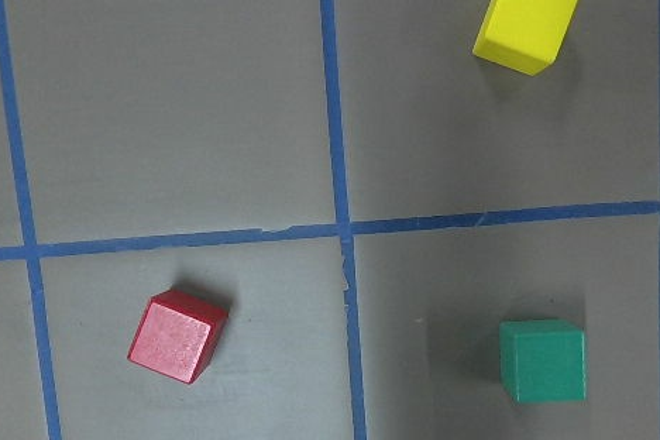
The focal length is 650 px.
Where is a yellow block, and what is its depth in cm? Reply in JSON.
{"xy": [530, 7], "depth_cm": 42.5}
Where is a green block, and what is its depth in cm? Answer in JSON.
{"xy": [543, 351], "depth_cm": 45.7}
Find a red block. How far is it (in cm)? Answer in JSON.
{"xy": [179, 330], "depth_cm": 45.7}
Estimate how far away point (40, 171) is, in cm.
48.9
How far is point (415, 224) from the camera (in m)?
0.492
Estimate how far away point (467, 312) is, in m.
0.500
